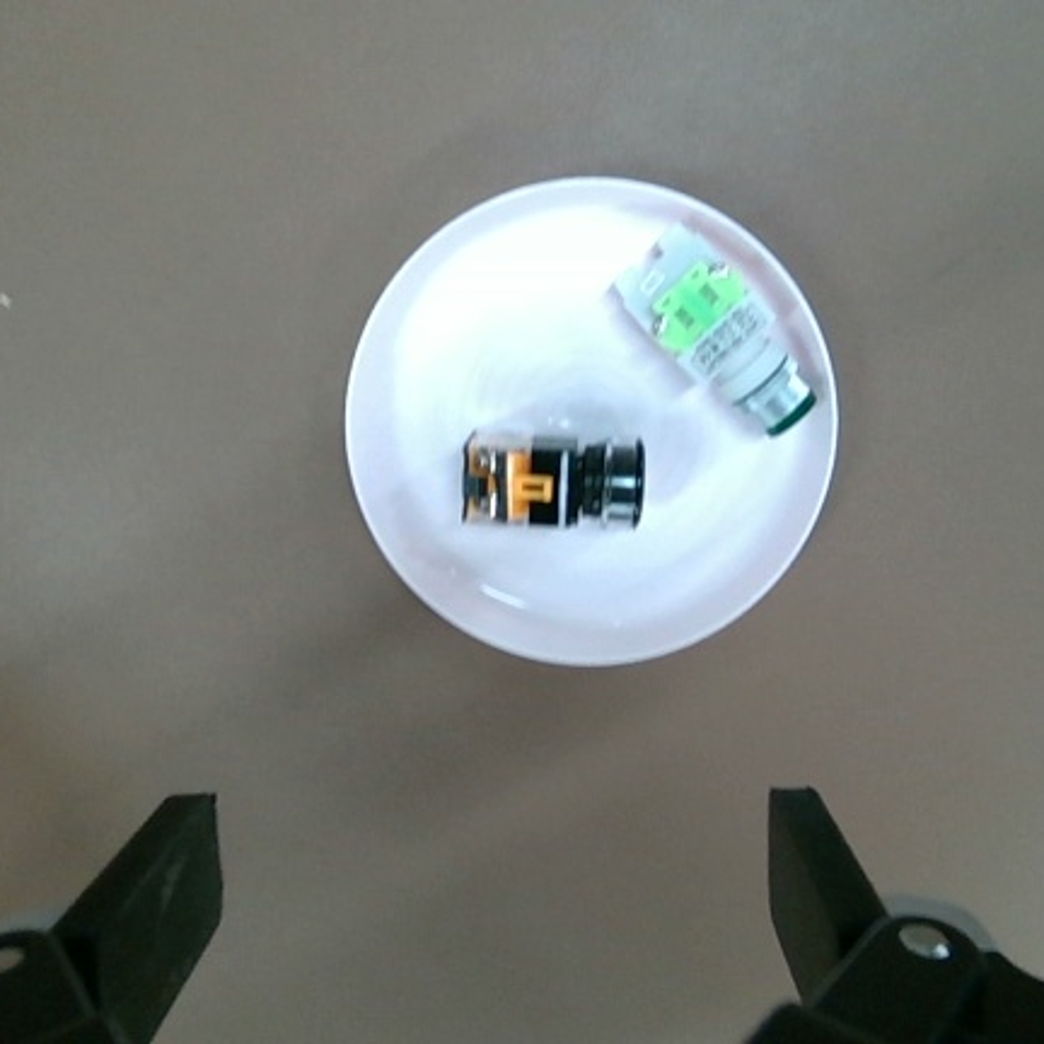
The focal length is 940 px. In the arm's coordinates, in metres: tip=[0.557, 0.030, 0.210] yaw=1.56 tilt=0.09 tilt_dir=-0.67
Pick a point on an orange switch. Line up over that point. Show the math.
Orange switch: pixel (542, 486)
Going straight down, the gripper lands at: (547, 537)
Gap right in the image: about -0.002 m
Gap up in the image: about 0.019 m
Image right, in the arm's axes = (cos(yaw), sin(yaw)) = (cos(1.56), sin(1.56)) = (0.011, 1.000)
Image up, in the arm's axes = (-sin(yaw), cos(yaw)) = (-1.000, 0.011)
Move = gap right * image right + gap up * image up = -0.002 * (0.011, 1.000) + 0.019 * (-1.000, 0.011) = (-0.019, -0.002) m
Goal = tip + move = (0.557, 0.030) + (-0.019, -0.002) = (0.538, 0.028) m
Distance to move = sqrt((-0.019)^2 + (-0.002)^2) = 0.019 m
Lined up to begin with (within 0.02 m)? 0.019 < 0.02, so yes
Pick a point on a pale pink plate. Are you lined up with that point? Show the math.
Pale pink plate: pixel (501, 320)
Going straight down, the gripper lands at: (547, 537)
Gap right in the image: about -0.019 m
Gap up in the image: about 0.077 m
Image right, in the arm's axes = (cos(yaw), sin(yaw)) = (cos(1.56), sin(1.56)) = (0.011, 1.000)
Image up, in the arm's axes = (-sin(yaw), cos(yaw)) = (-1.000, 0.011)
Move = gap right * image right + gap up * image up = -0.019 * (0.011, 1.000) + 0.077 * (-1.000, 0.011) = (-0.077, -0.018) m
Goal = tip + move = (0.557, 0.030) + (-0.077, -0.018) = (0.480, 0.012) m
Distance to move = sqrt((-0.077)^2 + (-0.018)^2) = 0.079 m
Lined up (within 0.02 m)? 0.079 >= 0.02, so no
